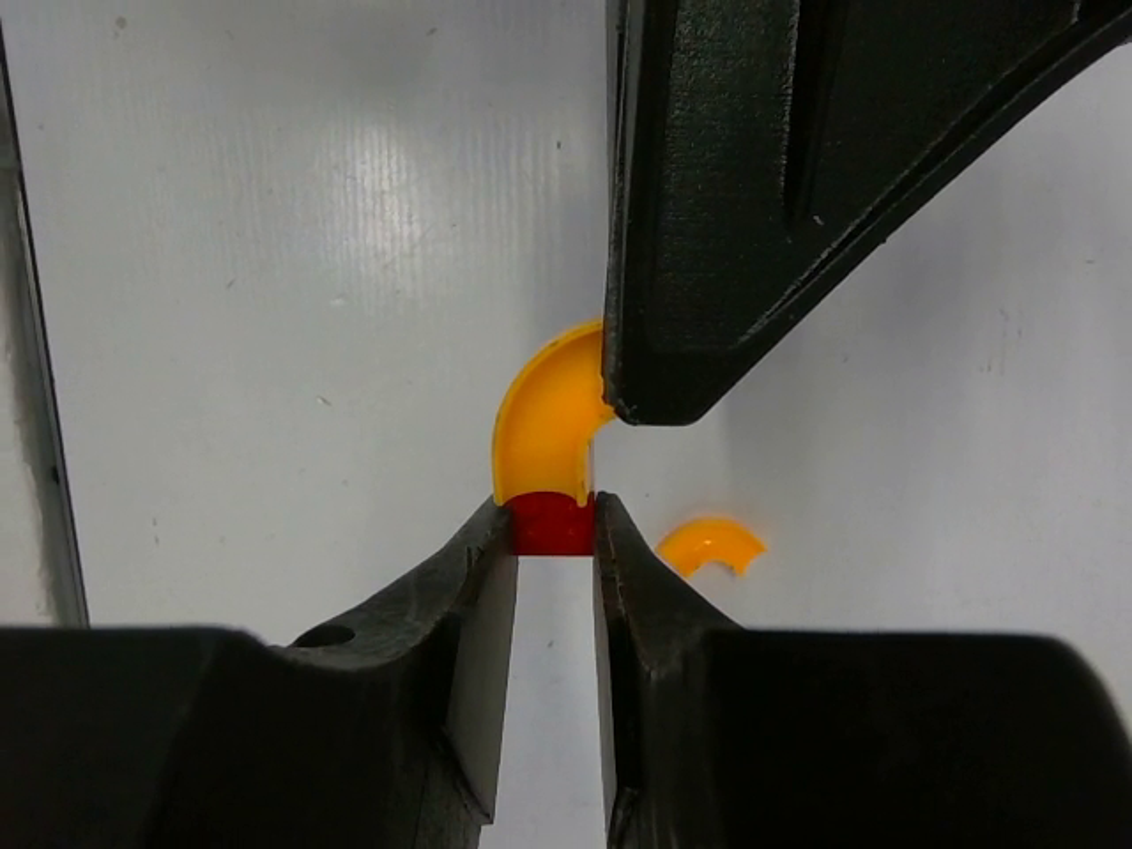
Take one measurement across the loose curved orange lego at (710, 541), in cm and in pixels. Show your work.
Real span ≈ 1.9 cm
Endpoints: (709, 517), (711, 563)
Apparent span = √((711 − 709)² + (563 − 517)²) = 46 px
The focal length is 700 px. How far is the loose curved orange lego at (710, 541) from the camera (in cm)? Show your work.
Distance = focal length × real span ÷ apparent span = 700 × 1.9 ÷ 46 = 28.9 cm
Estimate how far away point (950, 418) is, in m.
0.28
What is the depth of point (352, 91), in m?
0.27
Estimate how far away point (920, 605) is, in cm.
29.0
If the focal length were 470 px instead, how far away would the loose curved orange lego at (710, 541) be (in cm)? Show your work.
Distance = focal length × real span ÷ apparent span = 470 × 1.9 ÷ 46 = 19.4 cm
